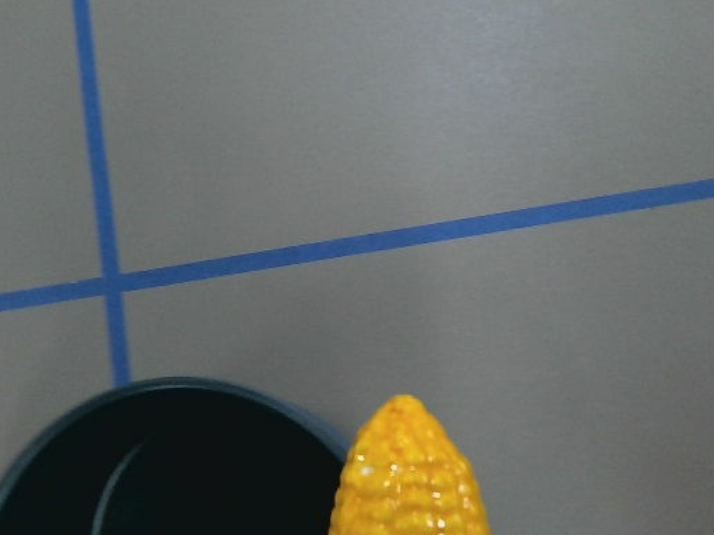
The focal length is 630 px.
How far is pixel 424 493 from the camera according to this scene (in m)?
0.140

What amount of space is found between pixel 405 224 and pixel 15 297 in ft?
0.700

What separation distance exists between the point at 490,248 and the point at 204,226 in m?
0.154

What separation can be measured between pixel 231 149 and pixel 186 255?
6.4 centimetres

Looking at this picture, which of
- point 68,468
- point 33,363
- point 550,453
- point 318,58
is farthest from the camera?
point 318,58

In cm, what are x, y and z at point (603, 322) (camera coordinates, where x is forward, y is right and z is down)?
(32.2, 12.5, 2.8)

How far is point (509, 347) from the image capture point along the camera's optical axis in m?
0.323

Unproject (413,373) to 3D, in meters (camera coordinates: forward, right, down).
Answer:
(0.323, 0.029, 0.054)

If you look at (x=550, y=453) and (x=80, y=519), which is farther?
(x=550, y=453)

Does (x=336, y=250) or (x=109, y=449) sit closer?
(x=109, y=449)

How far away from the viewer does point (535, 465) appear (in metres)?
0.311

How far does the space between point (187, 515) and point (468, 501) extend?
0.203 m

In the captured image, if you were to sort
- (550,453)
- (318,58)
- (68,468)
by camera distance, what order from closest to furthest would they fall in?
(68,468) < (550,453) < (318,58)

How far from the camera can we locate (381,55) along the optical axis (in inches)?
14.11

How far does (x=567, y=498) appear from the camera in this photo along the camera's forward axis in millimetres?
308

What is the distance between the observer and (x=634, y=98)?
34.3 centimetres

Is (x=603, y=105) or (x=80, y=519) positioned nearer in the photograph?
(x=80, y=519)

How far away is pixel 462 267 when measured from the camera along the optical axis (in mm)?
332

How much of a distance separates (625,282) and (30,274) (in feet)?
1.030

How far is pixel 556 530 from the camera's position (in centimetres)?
30.5

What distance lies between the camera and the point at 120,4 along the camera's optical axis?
373 mm

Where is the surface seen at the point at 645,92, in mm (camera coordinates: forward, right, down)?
(344, 155, -94)

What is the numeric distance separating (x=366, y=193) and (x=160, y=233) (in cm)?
11.4
